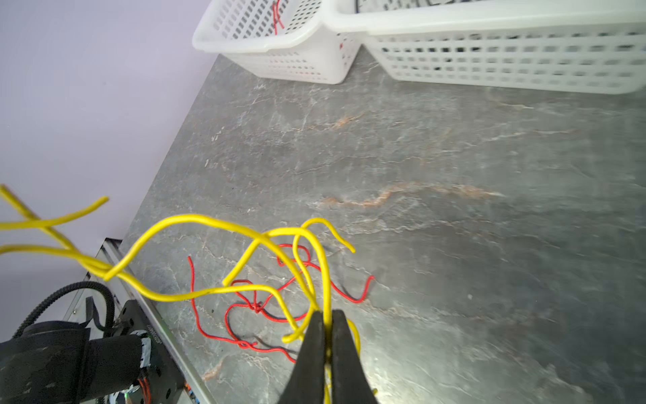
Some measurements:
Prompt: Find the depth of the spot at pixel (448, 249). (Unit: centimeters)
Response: 19.3cm

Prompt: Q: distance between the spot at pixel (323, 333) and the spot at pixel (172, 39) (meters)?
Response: 0.665m

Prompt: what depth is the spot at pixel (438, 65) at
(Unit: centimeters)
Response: 20.1cm

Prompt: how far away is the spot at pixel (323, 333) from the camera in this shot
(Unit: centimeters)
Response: 7.8cm

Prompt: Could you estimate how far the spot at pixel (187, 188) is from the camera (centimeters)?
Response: 42.1cm

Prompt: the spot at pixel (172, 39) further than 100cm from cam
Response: Nope

